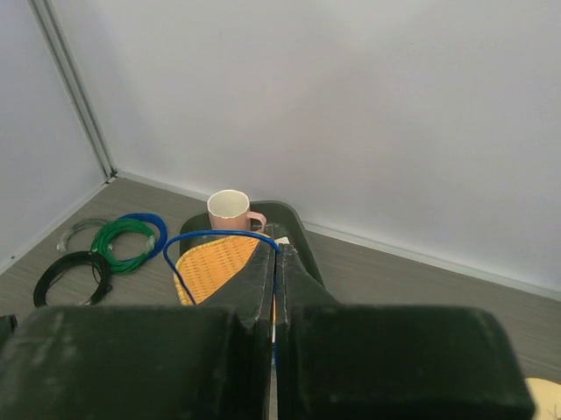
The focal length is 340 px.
(1) Camera distance of point (528, 182)?
Solution: It's roughly 56.4 centimetres from the lens.
(2) Which lies at the greater depth: point (358, 211) or point (319, 31)?
Solution: Point (358, 211) is more distant.
(3) Depth reading at point (511, 276)?
Solution: Point (511, 276) sits about 69.1 centimetres away.
(4) distance point (358, 211) and point (42, 222)
Solution: Roughly 71.9 centimetres in a straight line.
